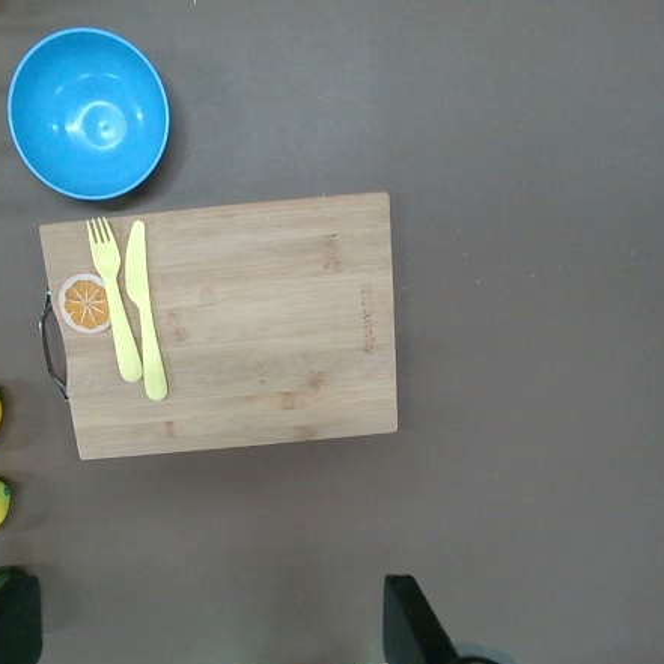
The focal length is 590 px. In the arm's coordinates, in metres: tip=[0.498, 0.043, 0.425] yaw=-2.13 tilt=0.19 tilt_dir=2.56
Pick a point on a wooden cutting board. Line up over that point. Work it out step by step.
Wooden cutting board: at (261, 322)
Where the gripper would land: (241, 315)
Error right in the picture ~ 0.019 m
Error up in the picture ~ -0.007 m
Picture right, in the arm's axes = (cos(yaw), sin(yaw)) = (cos(-2.13), sin(-2.13)) = (-0.531, -0.848)
Picture up, in the arm's axes = (-sin(yaw), cos(yaw)) = (0.848, -0.531)
Move = error right * picture right + error up * picture up = 0.019 * (-0.531, -0.848) + (-0.007) * (0.848, -0.531) = (-0.016, -0.012) m
Goal = tip + move = (0.498, 0.043) + (-0.016, -0.012) = (0.482, 0.031) m
Length of the move = sqrt((-0.016)**2 + (-0.012)**2) = 0.02000 m
Lined up to begin with (within 0.02 m)? 0.02000 >= 0.02, so no
